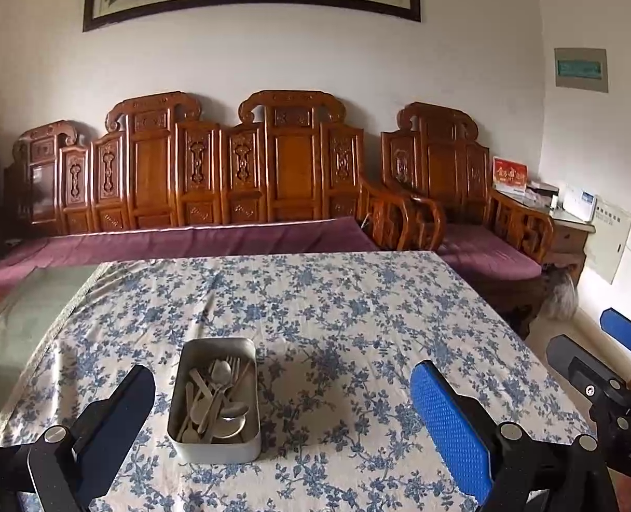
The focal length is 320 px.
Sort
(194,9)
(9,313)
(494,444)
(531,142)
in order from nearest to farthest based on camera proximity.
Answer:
1. (494,444)
2. (9,313)
3. (194,9)
4. (531,142)

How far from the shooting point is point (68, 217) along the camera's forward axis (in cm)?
134.0

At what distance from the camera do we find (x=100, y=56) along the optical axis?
3.806 ft

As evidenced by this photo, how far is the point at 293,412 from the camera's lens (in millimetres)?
439

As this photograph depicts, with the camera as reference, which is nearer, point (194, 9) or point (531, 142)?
point (194, 9)

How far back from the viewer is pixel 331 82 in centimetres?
145.6

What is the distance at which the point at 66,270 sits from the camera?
0.780 meters

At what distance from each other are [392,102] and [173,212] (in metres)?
1.268

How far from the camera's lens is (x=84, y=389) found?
0.412 m

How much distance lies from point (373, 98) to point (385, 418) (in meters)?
1.538

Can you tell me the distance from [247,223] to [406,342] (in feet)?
3.613

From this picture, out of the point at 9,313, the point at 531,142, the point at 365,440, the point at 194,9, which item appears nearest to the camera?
the point at 365,440

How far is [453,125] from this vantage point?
5.170 feet

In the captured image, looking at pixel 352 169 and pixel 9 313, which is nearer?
pixel 9 313

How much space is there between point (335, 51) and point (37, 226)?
1894mm

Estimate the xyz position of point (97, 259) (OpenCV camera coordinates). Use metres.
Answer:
(-0.892, 0.003, 1.093)

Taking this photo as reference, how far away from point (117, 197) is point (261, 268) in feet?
3.466

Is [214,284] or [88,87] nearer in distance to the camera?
[214,284]

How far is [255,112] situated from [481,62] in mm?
1395

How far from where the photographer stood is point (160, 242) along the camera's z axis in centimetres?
126.7

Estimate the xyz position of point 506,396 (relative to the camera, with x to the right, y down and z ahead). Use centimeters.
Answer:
(35.5, 24.5, 46.6)

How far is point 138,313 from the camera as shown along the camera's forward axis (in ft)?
2.063

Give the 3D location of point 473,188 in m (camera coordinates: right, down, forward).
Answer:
(0.924, -0.401, 1.671)
